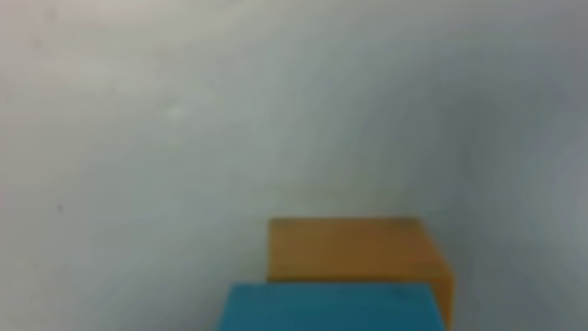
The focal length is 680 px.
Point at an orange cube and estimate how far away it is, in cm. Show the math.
Position in the image: (310, 250)
Edges: (269, 230), (453, 280)
Size in pixels = sqrt((453 - 269)**2 + (280 - 230)**2) = 191 px
True size ~ 4.7 cm
Distance = focal length * true size / size in pixels = 680 * 4.7 / 191 = 16.7 cm
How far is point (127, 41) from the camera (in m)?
0.156
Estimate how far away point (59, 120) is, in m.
0.159
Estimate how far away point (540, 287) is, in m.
0.186
